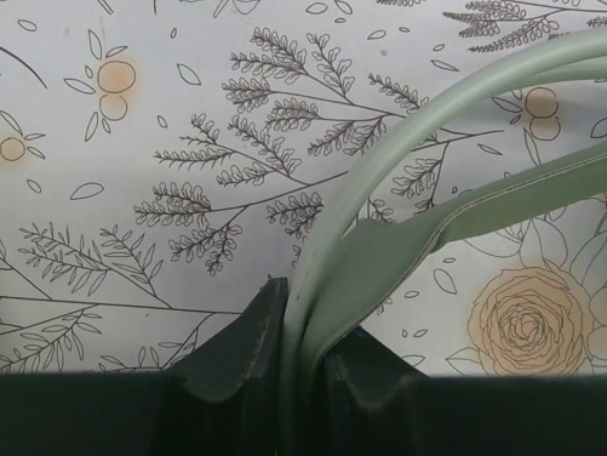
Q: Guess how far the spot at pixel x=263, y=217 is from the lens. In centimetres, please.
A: ~15.4 cm
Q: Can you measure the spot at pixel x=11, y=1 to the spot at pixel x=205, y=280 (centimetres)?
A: ~11.5 cm
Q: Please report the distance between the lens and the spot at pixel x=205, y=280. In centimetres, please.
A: ~15.4 cm
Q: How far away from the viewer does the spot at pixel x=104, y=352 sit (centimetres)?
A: ~15.4 cm
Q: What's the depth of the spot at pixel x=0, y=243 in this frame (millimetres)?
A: ~157 mm
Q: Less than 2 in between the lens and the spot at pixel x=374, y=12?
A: no
